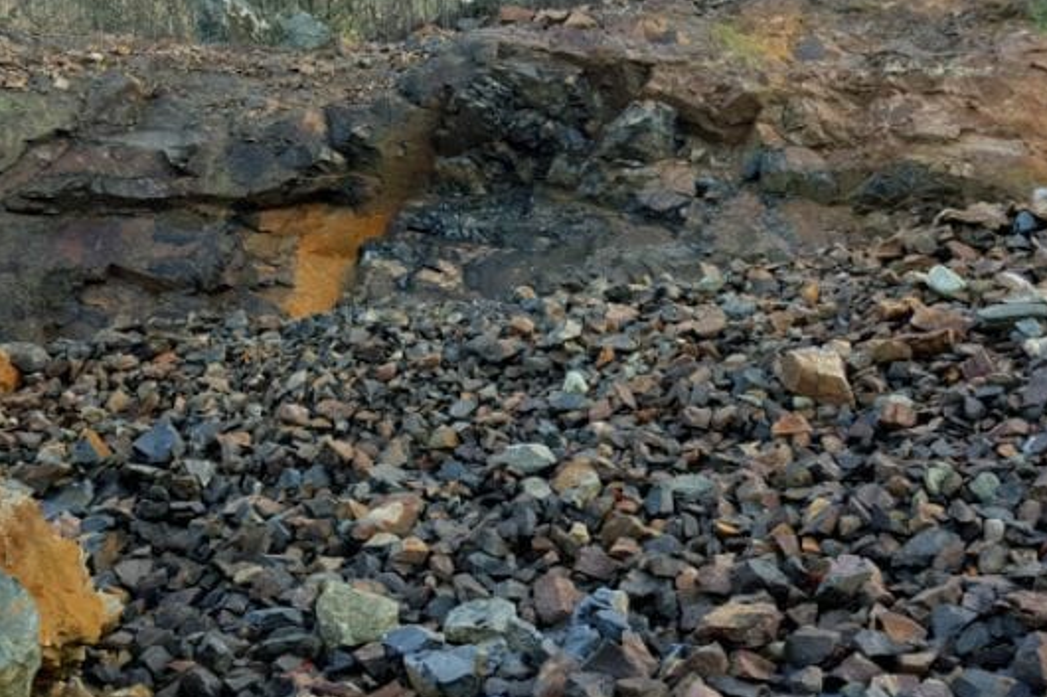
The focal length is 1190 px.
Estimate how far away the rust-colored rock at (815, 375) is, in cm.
376.0
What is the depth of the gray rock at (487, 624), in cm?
279.3
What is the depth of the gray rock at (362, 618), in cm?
287.5
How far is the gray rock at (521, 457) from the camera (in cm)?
366.6
